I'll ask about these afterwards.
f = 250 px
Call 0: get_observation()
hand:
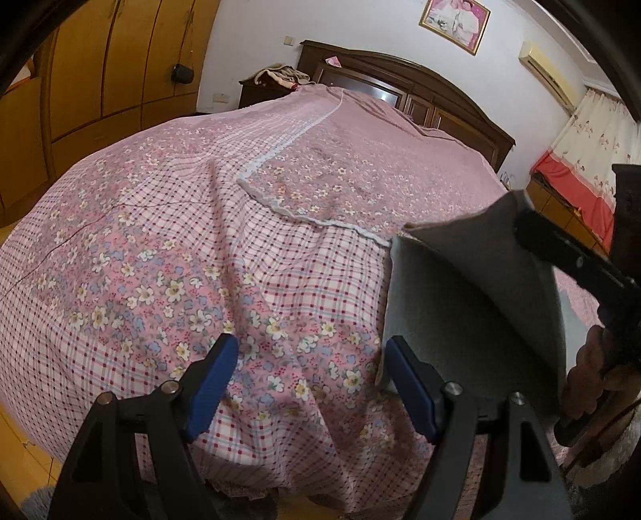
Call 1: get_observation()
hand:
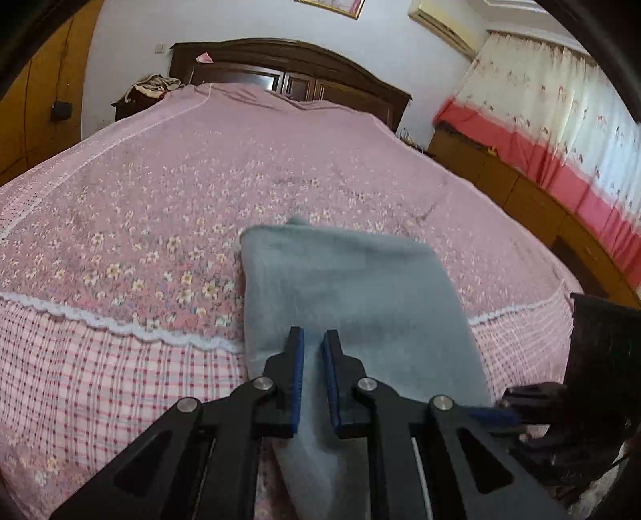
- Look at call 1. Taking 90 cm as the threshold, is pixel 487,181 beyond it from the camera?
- yes
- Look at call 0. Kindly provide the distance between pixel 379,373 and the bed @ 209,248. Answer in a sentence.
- The distance from pixel 379,373 to the bed @ 209,248 is 15.8 cm.
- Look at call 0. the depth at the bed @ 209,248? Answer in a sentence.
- The scene depth at the bed @ 209,248 is 18.3 cm.
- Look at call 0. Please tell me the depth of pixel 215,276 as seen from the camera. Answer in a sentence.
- From the lens, pixel 215,276 is about 17.0 cm away.
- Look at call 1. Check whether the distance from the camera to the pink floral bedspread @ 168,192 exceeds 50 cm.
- no
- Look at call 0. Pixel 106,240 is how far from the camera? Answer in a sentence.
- Looking through the camera, pixel 106,240 is about 13.0 cm away.
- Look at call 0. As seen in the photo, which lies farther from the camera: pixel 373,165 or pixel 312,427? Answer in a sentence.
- Comparing pixel 373,165 with pixel 312,427, the object at greater depth is pixel 373,165.
